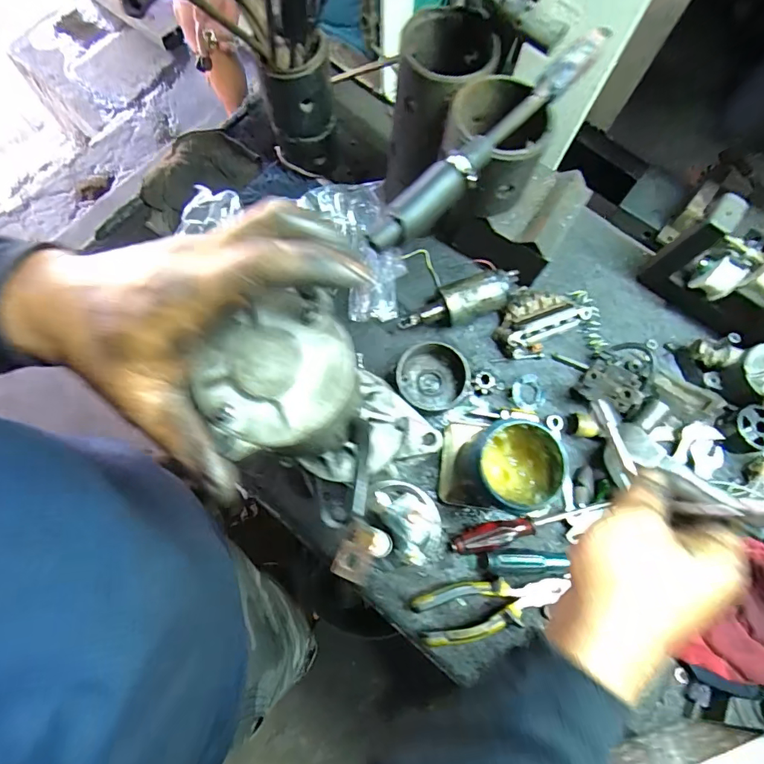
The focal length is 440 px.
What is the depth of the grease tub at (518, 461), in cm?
47.1
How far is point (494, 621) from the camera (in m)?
0.455
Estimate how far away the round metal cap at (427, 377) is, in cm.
52.5
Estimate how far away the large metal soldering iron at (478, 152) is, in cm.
35.9
